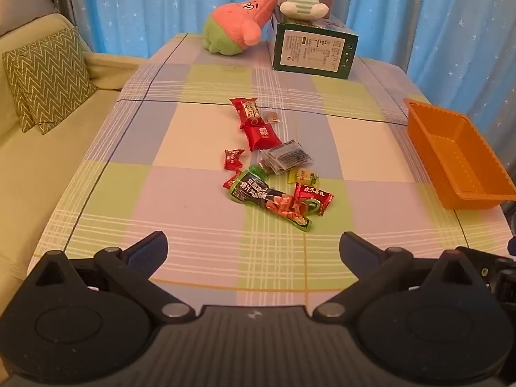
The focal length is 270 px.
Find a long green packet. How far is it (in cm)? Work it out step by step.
Pixel: (248, 189)
Edges: (233, 181), (307, 214)
Size in pixels = √((307 - 233)² + (214 - 181)²) = 81 px
Real size ≈ 10.7 cm
Depth = focal length × real size / size in pixels = 270 × 10.7 / 81 = 35.7 cm
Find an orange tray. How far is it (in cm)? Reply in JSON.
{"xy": [467, 176], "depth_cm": 43.6}
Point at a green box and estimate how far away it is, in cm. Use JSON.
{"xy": [321, 47], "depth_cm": 58.7}
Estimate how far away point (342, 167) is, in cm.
41.9
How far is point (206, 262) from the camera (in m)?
0.29
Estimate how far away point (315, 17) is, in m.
0.56
